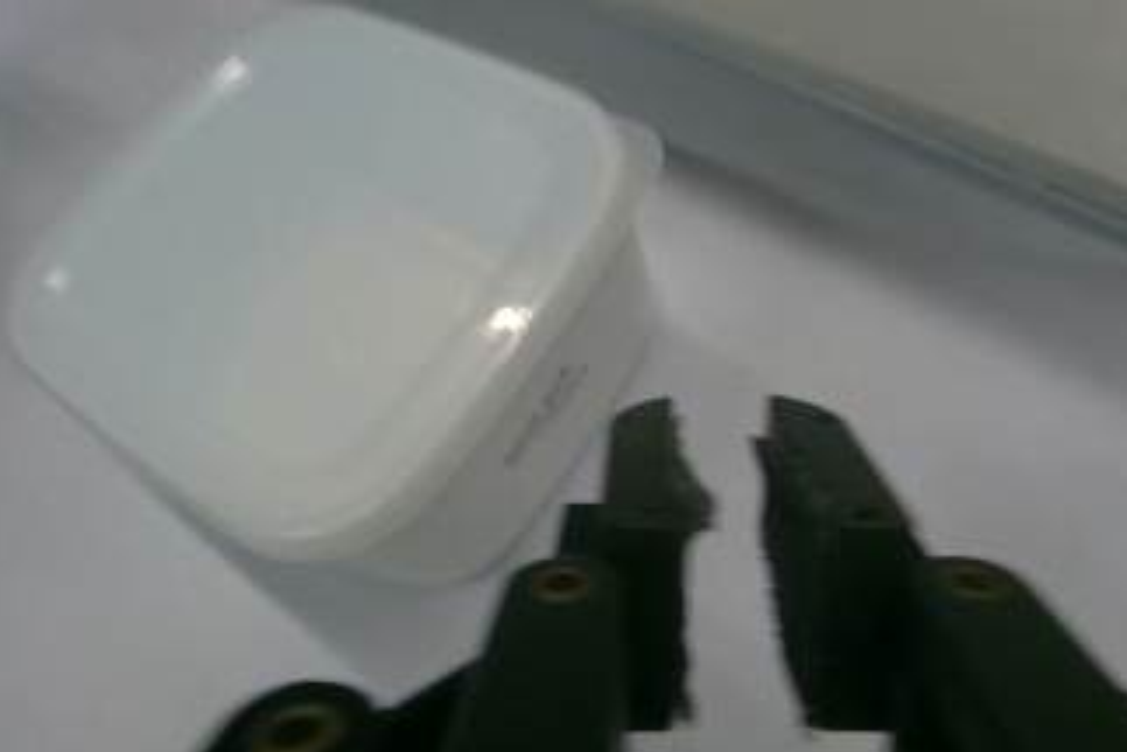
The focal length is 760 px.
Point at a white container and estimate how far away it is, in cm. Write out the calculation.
Location: (330, 309)
Endpoints: (189, 509), (521, 72)
Apparent size = sqrt((521 - 189)^2 + (509 - 72)^2) = 549 px
Physical size: about 11.1 cm
Distance = focal length * physical size / apparent size = 760 * 11.1 / 549 = 15.4 cm
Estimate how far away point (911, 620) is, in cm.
7.3
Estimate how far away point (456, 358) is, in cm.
14.1
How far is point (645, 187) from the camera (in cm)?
23.3
